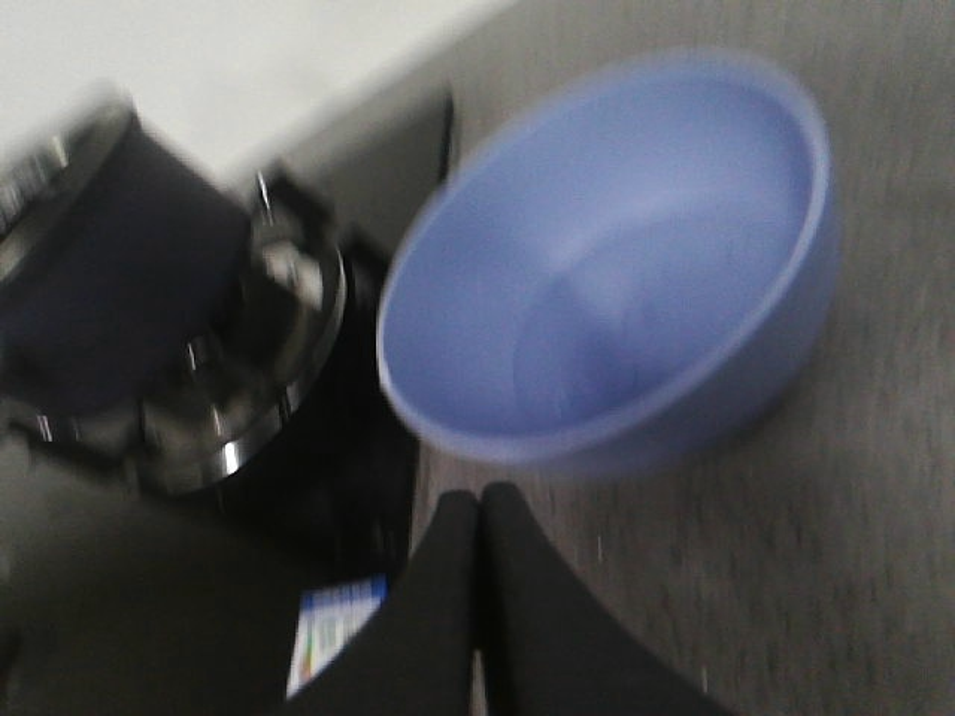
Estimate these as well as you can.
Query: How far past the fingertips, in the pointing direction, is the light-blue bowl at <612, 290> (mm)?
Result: 166
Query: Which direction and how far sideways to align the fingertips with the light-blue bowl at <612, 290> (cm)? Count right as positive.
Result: 5.1
